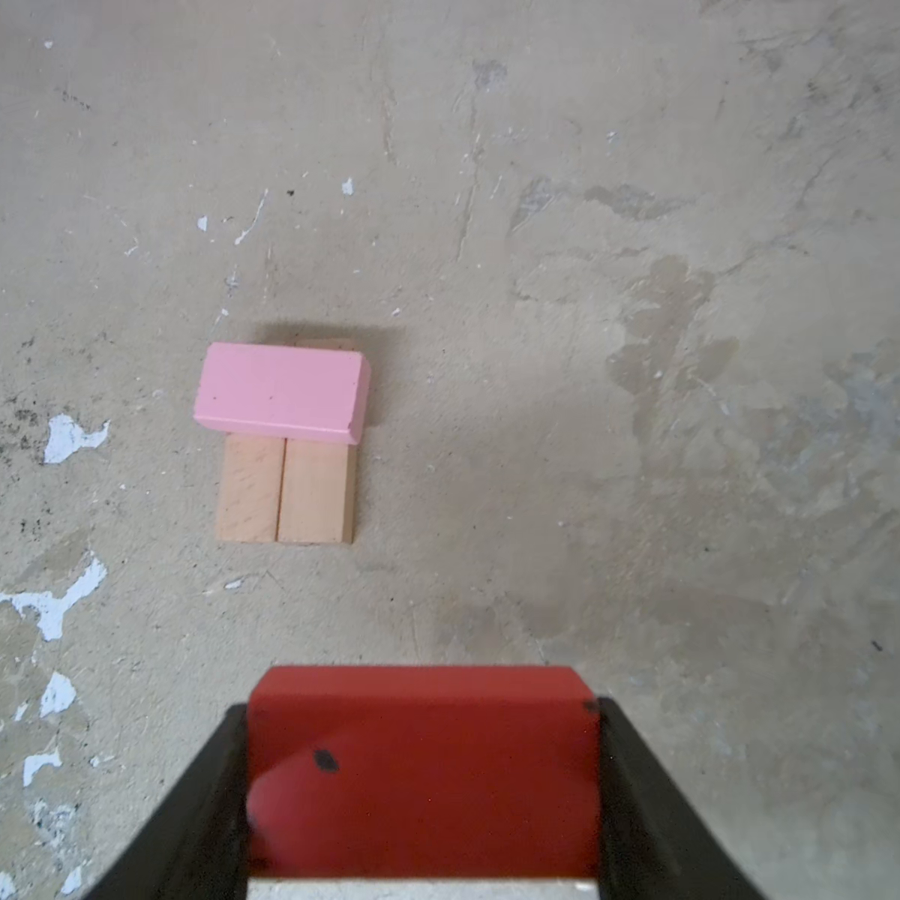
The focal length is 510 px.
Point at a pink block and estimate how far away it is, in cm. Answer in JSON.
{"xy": [276, 391], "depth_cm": 18.2}
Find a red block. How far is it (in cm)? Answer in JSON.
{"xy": [421, 770], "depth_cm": 8.4}
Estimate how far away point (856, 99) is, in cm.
21.4
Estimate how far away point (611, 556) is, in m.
0.18
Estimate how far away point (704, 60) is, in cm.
22.9
